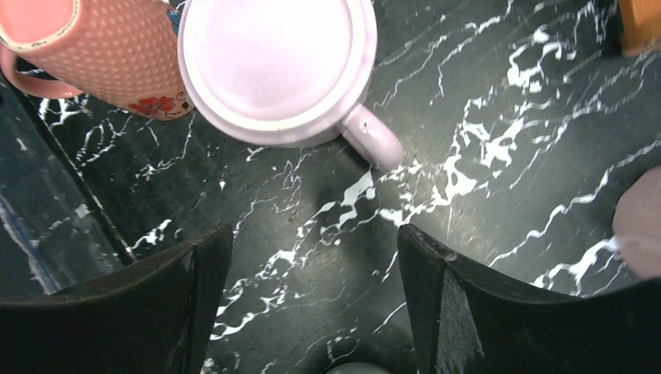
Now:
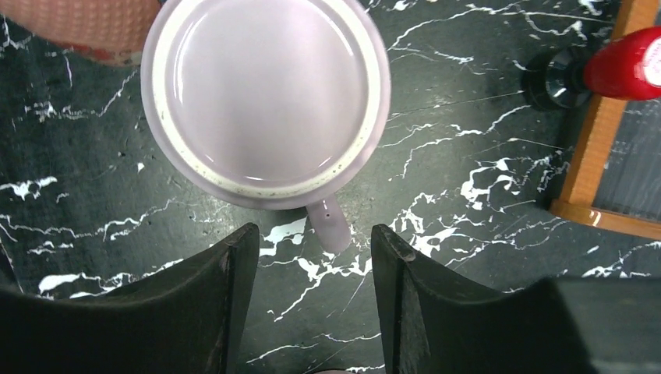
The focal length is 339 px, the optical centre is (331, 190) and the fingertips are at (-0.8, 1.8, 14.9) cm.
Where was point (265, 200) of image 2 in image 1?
[303, 127]
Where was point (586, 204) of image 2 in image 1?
[658, 17]
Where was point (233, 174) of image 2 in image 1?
[270, 114]
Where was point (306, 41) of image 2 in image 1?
out of view
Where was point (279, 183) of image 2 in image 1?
[308, 107]
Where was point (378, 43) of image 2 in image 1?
out of view
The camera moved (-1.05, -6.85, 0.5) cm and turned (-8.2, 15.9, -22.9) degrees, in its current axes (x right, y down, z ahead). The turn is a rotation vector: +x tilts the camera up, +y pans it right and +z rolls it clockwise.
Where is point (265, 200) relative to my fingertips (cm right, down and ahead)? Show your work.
Match in image 1: (303, 127)
Lens distortion: small
Corrected for the turn = (303, 127) rotated by (8.2, -15.9, 22.9) degrees = (243, 45)
Parallax in y = 45 - 200 = -155 px
Pixels from centre = 45 - 190 = -145 px
Depth = (focal length * move down - pixels from centre * move ahead) / parallax = (339 * (-6.85) - (-145) * 0.5) / (-155) = (-2322.15 - (-72.5)) / (-155) = -2249.65 / (-155) = 14.5 cm
Right of the camera = (x - centre x) * depth / focal length = (265 - 331) * 14.5 / 339 = -2.8 cm
Down from the camera = (y - centre y) * depth / focal length = (200 - 190) * 14.5 / 339 = 0.4 cm
Offset = (right, down, depth) - fingertips = (-2.8, 0.4, 14.5) - (-0.8, 1.8, 14.9) = (-2.0, -1.4, -0.4) cm
Would closing now pinch that exact spot? maybe
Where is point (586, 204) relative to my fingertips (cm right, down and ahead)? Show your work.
Match in image 1: (658, 17)
Lens distortion: small
Corrected for the turn = (658, 17) rotated by (8.2, -15.9, 22.9) degrees = (564, 103)
Parallax in y = 103 - 204 = -101 px
Pixels from centre = 103 - 190 = -87 px
Depth = (focal length * move down - pixels from centre * move ahead) / parallax = (339 * (-6.85) - (-87) * 0.5) / (-101) = (-2322.15 - (-43.5)) / (-101) = -2278.65 / (-101) = 22.6 cm
Right of the camera ~ 17.3 cm
Down from the camera ~ 0.9 cm
Offset = (right, down, depth) - fingertips = (17.3, 0.9, 22.6) - (-0.8, 1.8, 14.9) = (18.1, -0.9, 7.7) cm
Would closing now pinch that exact spot? no
